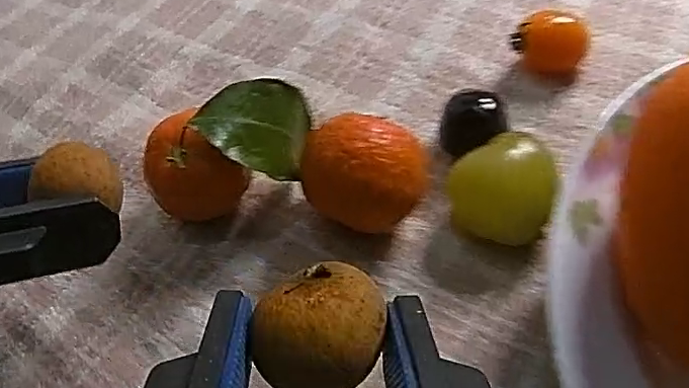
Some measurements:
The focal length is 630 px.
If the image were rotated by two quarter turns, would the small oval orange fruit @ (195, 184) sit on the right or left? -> Right.
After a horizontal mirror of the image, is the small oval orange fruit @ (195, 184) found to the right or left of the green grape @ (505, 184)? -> Right.
